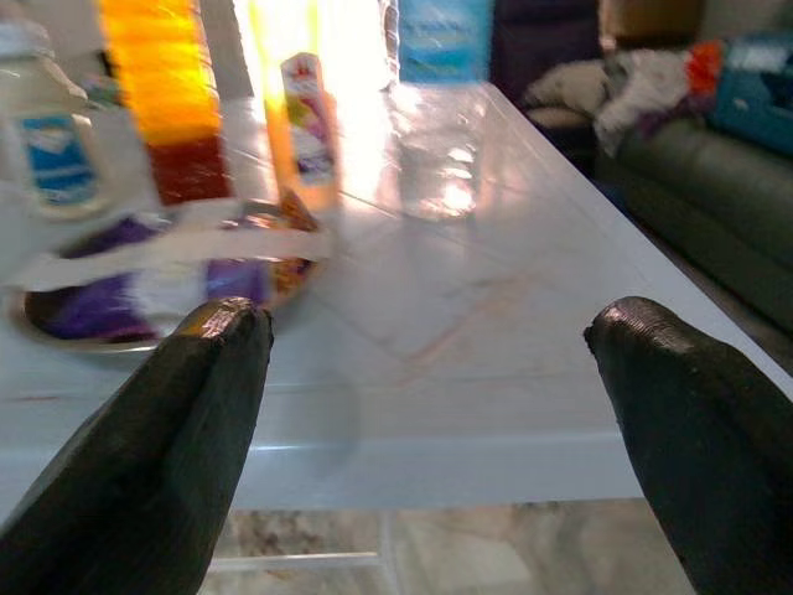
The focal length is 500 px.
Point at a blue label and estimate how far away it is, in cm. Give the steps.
Pixel: (62, 170)
Edges: (47, 117), (71, 203)
Size in the image = sqrt((71 - 47)**2 + (203 - 117)**2) = 89 px
Real size ~ 6.4 cm
Distance from the camera = focal length * real size / size in the image = 500 * 6.4 / 89 = 36.0 cm
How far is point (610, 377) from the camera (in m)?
0.096
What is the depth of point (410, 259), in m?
0.335
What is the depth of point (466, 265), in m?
0.324
